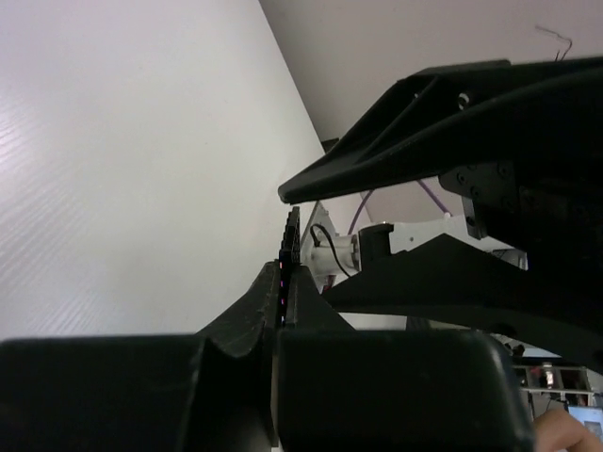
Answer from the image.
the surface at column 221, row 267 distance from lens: 44.8 centimetres
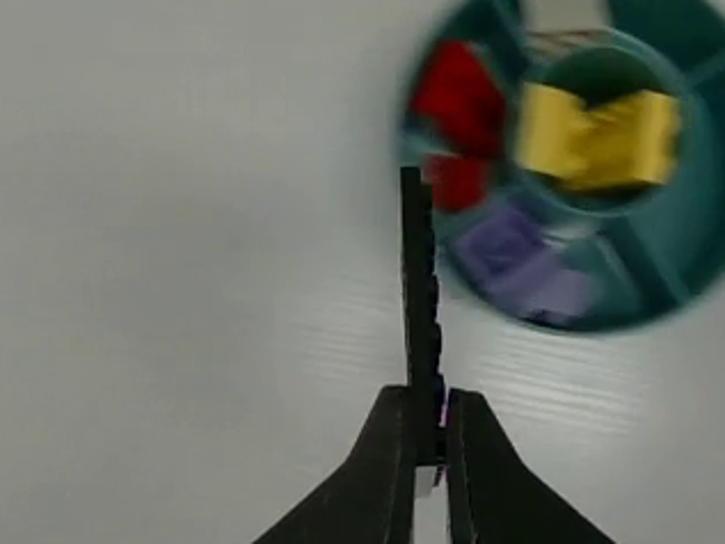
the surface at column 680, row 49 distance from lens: 39.0 centimetres
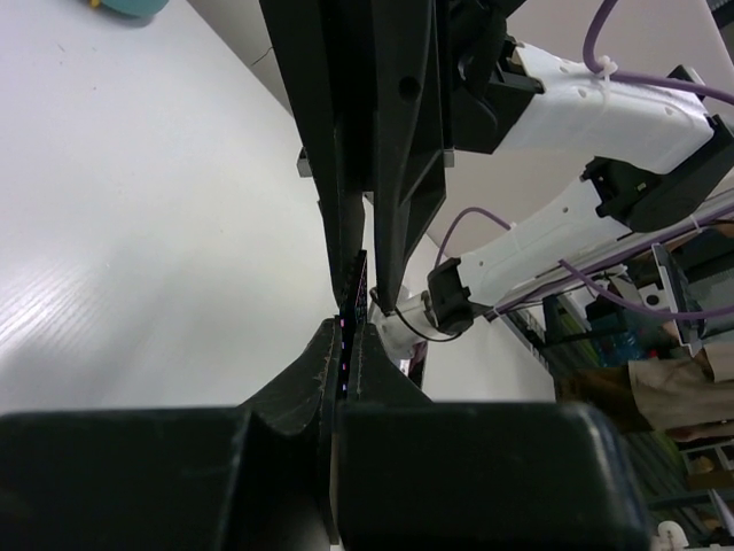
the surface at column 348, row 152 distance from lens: 18.7 centimetres
